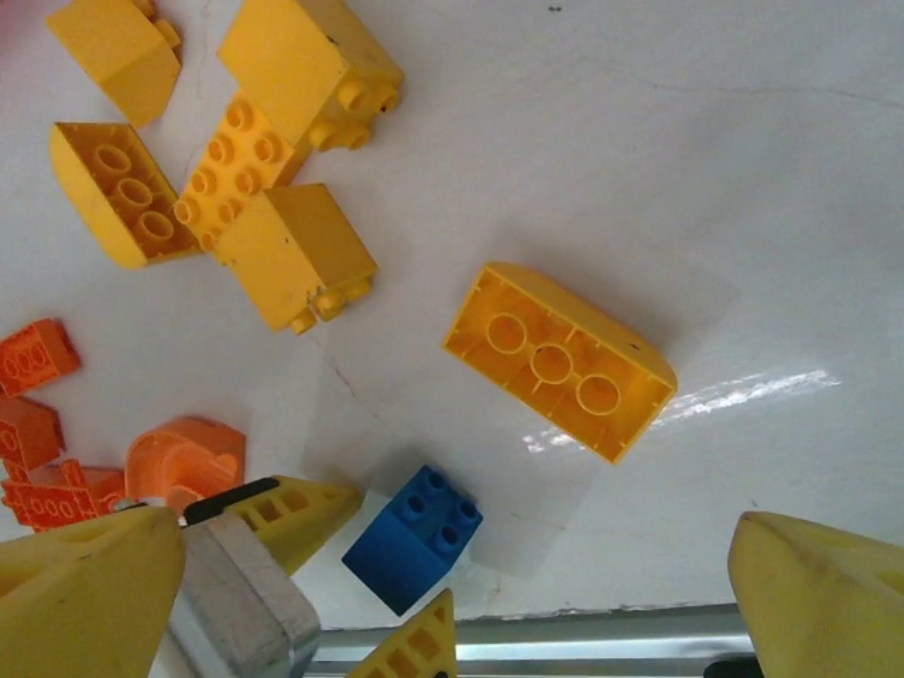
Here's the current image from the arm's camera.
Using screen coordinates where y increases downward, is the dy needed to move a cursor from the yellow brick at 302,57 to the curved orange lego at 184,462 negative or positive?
positive

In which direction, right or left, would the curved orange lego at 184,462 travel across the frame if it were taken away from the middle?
left

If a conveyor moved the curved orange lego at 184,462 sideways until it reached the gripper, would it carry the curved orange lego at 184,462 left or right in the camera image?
right

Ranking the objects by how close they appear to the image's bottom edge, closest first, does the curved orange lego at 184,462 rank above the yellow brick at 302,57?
yes

